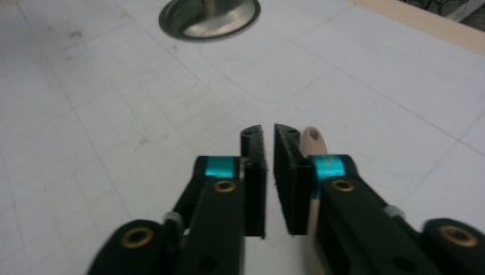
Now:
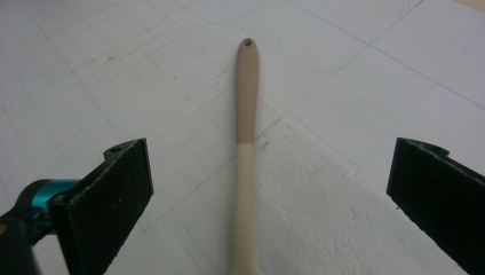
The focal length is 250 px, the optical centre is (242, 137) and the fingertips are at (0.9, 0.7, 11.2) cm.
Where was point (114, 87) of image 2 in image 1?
[148, 183]
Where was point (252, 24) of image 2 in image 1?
[309, 104]
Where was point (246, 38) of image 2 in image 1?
[310, 127]
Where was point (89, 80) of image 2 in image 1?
[117, 172]
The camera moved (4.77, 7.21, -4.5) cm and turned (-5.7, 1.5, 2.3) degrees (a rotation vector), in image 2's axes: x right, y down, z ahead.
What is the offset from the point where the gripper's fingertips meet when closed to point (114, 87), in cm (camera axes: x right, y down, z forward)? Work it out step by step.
Match in image 1: (148, 183)
Lens distortion: small
Corrected for the turn = (148, 183) rotated by (5.7, -1.5, -2.3) degrees = (143, 162)
Disparity in y = 162 - 87 = 75 px
Pixels from centre = 162 - 137 = 25 px
Depth = (focal length * move down - pixels from centre * move ahead) / disparity = (250 * 7.21 - 25 * (-4.5)) / 75 = (1802.5 - (-112.5)) / 75 = 1915 / 75 = 25.5 cm
Right of the camera = (x - centre x) * depth / focal length = (114 - 242) * 25.5 / 250 = -13.1 cm
Down from the camera = (y - centre y) * depth / focal length = (87 - 137) * 25.5 / 250 = -5.1 cm
From the fingertips = (right, down, depth) - fingertips = (-13.1, -5.1, 25.5) - (0.9, 0.7, 11.2) = (-14.0, -5.8, 14.3) cm
Between the fingers? no
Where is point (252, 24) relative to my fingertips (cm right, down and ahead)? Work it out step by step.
Match in image 1: (309, 104)
Lens distortion: small
Corrected for the turn = (309, 104) rotated by (5.7, -1.5, -2.3) degrees = (301, 76)
Disparity in y = 76 - 24 = 52 px
Pixels from centre = 76 - 137 = -61 px
Depth = (focal length * move down - pixels from centre * move ahead) / disparity = (250 * 7.21 - (-61) * (-4.5)) / 52 = (1802.5 - 274.5) / 52 = 1528 / 52 = 29.4 cm
Right of the camera = (x - centre x) * depth / focal length = (252 - 242) * 29.4 / 250 = 1.2 cm
Down from the camera = (y - centre y) * depth / focal length = (24 - 137) * 29.4 / 250 = -13.3 cm
From the fingertips = (right, down, depth) - fingertips = (1.2, -13.3, 29.4) - (0.9, 0.7, 11.2) = (0.3, -14.0, 18.2) cm
Between the fingers? no
